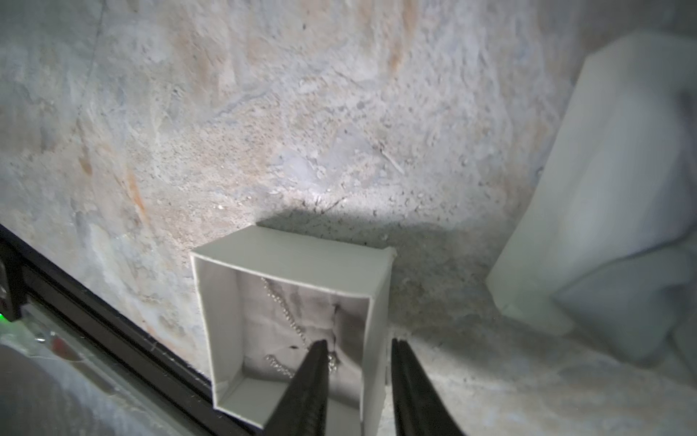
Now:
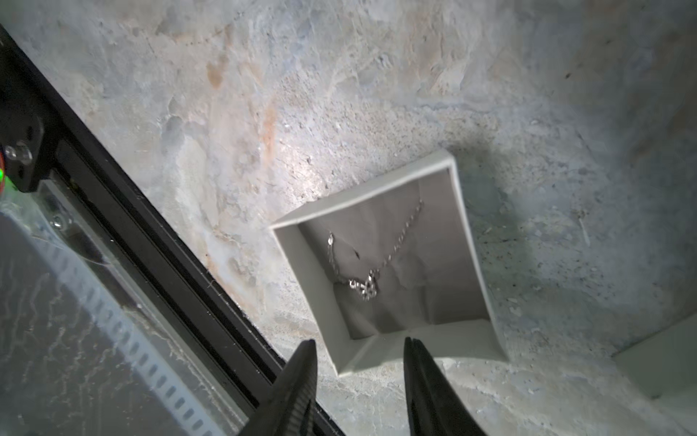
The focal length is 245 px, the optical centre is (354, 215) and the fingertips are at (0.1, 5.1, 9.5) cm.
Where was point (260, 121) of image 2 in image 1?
[126, 187]
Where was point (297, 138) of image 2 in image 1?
[155, 189]
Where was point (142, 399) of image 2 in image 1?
out of view
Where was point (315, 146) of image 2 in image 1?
[168, 188]
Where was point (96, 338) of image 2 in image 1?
[103, 430]
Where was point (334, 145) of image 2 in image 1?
[179, 180]
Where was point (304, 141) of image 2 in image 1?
[160, 188]
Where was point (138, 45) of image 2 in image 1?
[36, 168]
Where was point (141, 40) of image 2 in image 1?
[36, 162]
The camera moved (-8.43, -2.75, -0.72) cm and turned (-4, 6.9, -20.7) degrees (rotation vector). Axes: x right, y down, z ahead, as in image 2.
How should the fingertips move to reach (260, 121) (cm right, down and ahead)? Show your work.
Match in image 1: (126, 187)
Lens distortion: small
Without the rotation = (126, 187) rotated by (4, -6.9, 20.7) degrees = (91, 68)
Disparity in x = 91 - 260 = -169 px
Pixels from centre = 91 - 354 = -263 px
Depth = (focal length × move right - pixels from centre × move ahead) / disparity = (245 × (-8.43) - (-263) × (-0.72)) / (-169) = (-2065.35 - 189.36) / (-169) = -2254.71 / (-169) = 13.3 cm
Right of the camera ≈ -5.2 cm
Down from the camera ≈ -4.8 cm
From the fingertips = (right, down, depth) - fingertips = (-5.2, -4.8, 13.3) - (0.1, 5.1, 9.5) = (-5.3, -9.9, 3.8) cm
Between the fingers? no
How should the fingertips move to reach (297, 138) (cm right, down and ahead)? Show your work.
Match in image 1: (155, 189)
Lens distortion: small
Without the rotation = (155, 189) rotated by (4, -6.9, 20.7) degrees = (125, 84)
Disparity in x = 125 - 297 = -172 px
Pixels from centre = 125 - 354 = -229 px
Depth = (focal length × move right - pixels from centre × move ahead) / disparity = (245 × (-8.43) - (-229) × (-0.72)) / (-172) = (-2065.35 - 164.88) / (-172) = -2230.23 / (-172) = 13.0 cm
Right of the camera ≈ -3.1 cm
Down from the camera ≈ -3.8 cm
From the fingertips = (right, down, depth) - fingertips = (-3.1, -3.8, 13.0) - (0.1, 5.1, 9.5) = (-3.2, -8.9, 3.5) cm
Between the fingers? no
